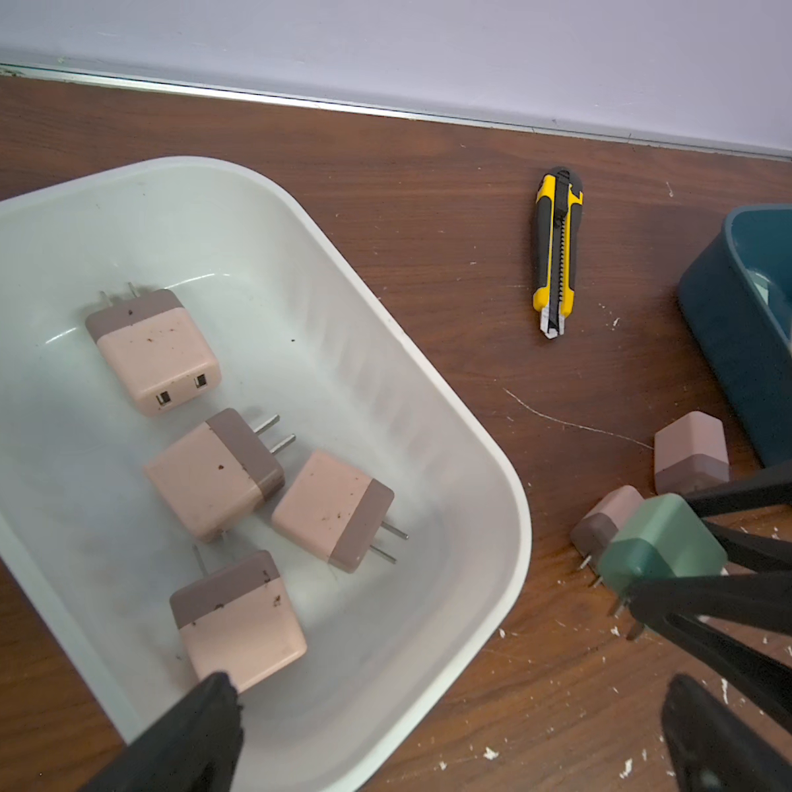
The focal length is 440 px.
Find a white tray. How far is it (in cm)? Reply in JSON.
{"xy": [179, 162], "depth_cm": 20.8}
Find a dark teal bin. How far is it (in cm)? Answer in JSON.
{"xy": [723, 330], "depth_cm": 34.8}
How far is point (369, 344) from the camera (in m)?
0.232
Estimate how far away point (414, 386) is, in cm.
22.4
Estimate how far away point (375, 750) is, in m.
0.149
